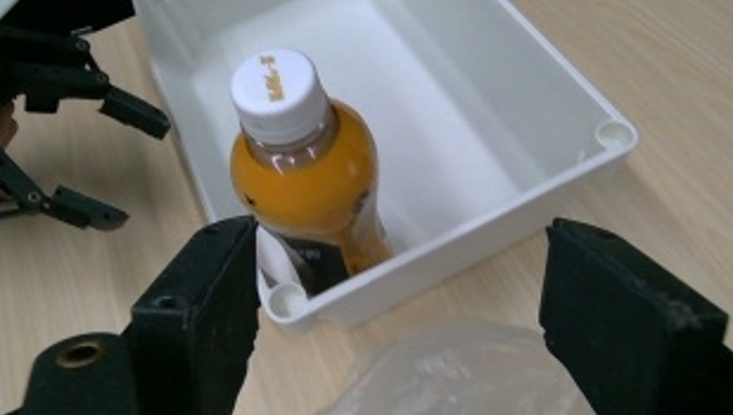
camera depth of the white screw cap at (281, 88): 166 millimeters
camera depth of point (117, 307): 319 millimeters
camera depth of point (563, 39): 388 millimeters
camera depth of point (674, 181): 324 millimeters
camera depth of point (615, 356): 79 millimeters
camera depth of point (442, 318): 295 millimeters
